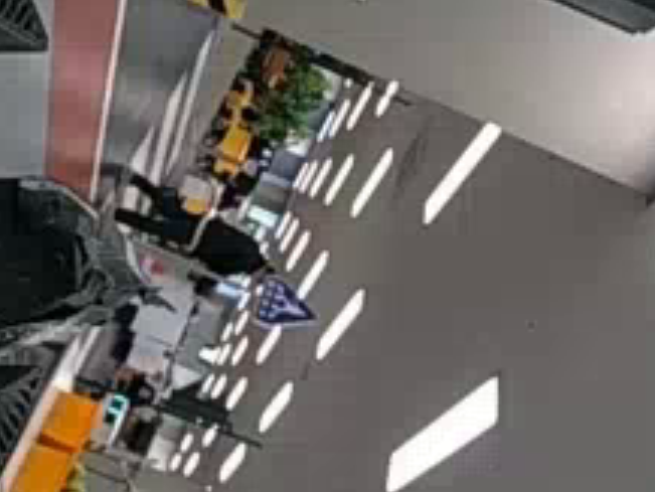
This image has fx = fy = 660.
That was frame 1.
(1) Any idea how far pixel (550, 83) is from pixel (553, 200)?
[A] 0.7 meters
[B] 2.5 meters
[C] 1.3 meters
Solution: C
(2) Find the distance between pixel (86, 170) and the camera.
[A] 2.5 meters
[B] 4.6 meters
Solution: B
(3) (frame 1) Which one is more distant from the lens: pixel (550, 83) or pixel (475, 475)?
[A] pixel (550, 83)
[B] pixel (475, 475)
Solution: B
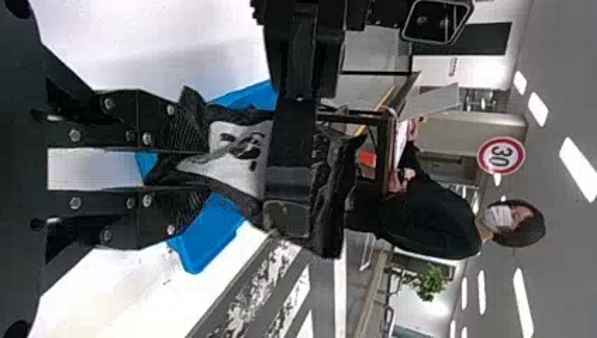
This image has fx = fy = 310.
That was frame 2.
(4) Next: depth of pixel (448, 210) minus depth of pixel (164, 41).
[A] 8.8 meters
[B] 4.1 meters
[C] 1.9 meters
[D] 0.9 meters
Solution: D
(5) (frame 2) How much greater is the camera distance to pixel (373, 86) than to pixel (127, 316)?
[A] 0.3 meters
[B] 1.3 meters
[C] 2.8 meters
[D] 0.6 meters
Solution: C
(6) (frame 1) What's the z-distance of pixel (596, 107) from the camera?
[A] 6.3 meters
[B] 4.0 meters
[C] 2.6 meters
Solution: C
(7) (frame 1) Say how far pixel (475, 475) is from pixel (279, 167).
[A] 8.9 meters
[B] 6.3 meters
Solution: A
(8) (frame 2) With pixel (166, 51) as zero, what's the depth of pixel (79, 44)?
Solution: -0.1 meters.
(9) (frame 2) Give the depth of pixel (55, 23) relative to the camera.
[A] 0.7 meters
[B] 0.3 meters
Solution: B
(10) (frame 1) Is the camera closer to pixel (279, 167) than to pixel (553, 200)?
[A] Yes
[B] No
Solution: B
